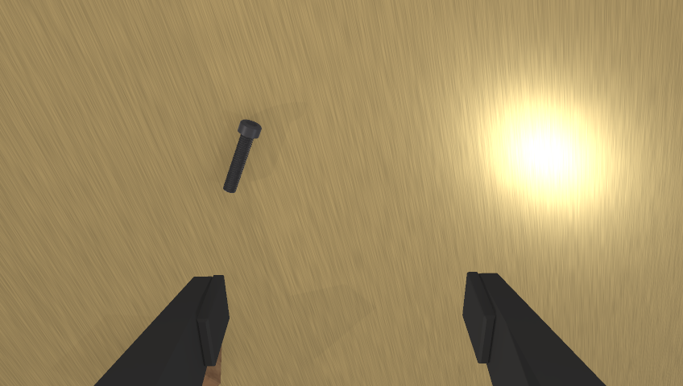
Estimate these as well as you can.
Compute the depth of the bolt at (241, 153) in camera coordinates.
A. 110 mm
B. 366 mm
C. 165 mm
D. 245 mm
=> B
Work out how far the bolt at (241, 153) is from point (138, 244).
A. 198 mm
B. 346 mm
C. 607 mm
D. 113 mm
=> D
How far from point (397, 34) is point (427, 35)?
A. 11 mm
B. 22 mm
=> B
What's the z-distance of point (138, 244) from the camera?
A. 215 mm
B. 397 mm
=> B
From the camera, how far is point (397, 34)?
A. 106 mm
B. 195 mm
C. 664 mm
D. 360 mm
=> D
Distance from camera: which is greater, point (382, 67) or point (635, 173)?
A. point (635, 173)
B. point (382, 67)
=> A
Is point (427, 35) less than 270 mm out from the lens?
A. No
B. Yes
=> A
Along the viewing direction, how far away is point (261, 371)?
A. 477 mm
B. 257 mm
C. 1644 mm
D. 885 mm
=> A
